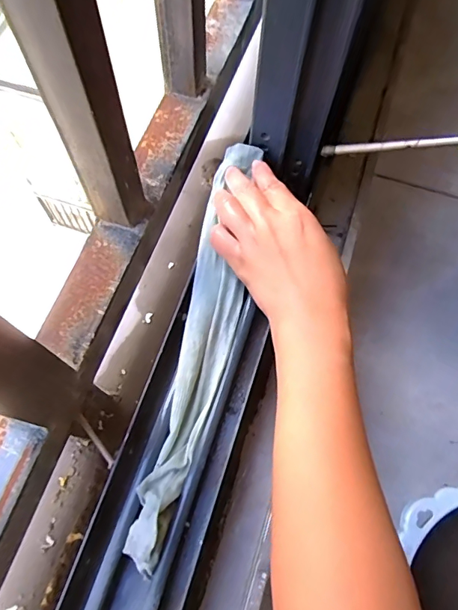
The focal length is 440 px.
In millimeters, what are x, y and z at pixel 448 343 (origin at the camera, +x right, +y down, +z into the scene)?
(271, 48, 544)

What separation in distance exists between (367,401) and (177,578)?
12.03 inches

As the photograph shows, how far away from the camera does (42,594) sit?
32.4cm

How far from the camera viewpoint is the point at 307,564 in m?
0.217

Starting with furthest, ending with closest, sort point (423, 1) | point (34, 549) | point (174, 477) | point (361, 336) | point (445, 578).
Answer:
point (423, 1) → point (361, 336) → point (445, 578) → point (34, 549) → point (174, 477)

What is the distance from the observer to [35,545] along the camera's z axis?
1.116 ft

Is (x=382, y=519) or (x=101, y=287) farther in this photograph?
(x=101, y=287)

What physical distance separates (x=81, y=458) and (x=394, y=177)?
53.7cm

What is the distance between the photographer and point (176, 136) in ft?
1.212

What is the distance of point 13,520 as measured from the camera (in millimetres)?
266

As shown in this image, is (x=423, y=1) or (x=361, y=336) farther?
(x=423, y=1)

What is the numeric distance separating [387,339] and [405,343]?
23 mm

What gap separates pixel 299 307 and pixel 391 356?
0.974 feet

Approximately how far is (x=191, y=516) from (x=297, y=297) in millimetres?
170

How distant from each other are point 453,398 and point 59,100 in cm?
50.7

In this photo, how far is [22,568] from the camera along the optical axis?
33.6 cm

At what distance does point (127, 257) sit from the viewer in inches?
12.80

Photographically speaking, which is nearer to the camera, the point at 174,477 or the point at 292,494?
the point at 292,494

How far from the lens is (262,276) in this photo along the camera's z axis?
314mm

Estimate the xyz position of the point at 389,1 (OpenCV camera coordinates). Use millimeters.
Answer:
(202, -382, 554)

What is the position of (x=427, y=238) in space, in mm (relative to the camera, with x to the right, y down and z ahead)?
(264, -88, 586)

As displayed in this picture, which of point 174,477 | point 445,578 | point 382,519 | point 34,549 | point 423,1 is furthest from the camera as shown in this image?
point 423,1

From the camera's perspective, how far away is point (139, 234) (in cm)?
33.4
